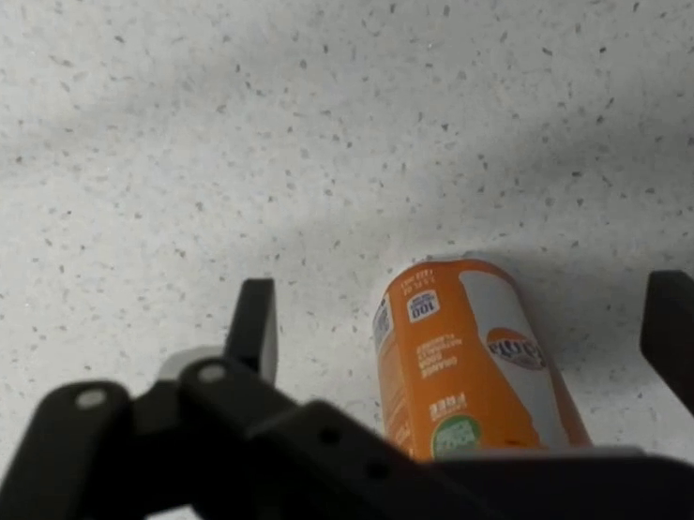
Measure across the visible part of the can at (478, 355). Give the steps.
Physical size ≈ 5.3 cm
Edge pixels: (377, 365), (543, 350)
Apparent size = √((543 - 377)² + (365 - 350)²) = 167 px
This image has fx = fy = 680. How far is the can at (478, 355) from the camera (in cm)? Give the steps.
Distance = focal length × physical size / apparent size = 680 × 5.3 / 167 = 21.6 cm
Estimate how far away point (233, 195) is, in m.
0.24
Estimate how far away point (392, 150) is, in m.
0.23
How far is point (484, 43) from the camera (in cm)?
21.5
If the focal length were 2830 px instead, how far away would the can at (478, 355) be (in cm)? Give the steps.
Distance = focal length × physical size / apparent size = 2830 × 5.3 / 167 = 89.8 cm
